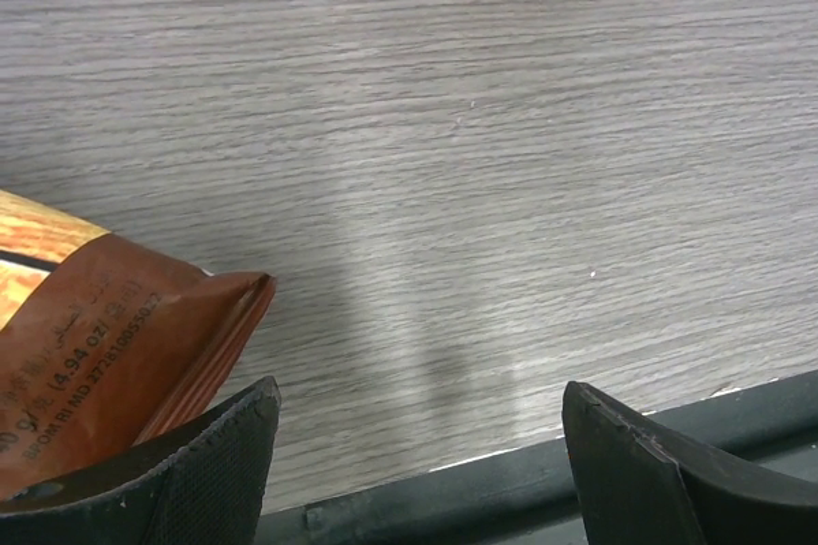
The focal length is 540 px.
The lateral offset of the dark brown Sea Salt bag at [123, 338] from the gripper fingertips is 2.4 in to the left.
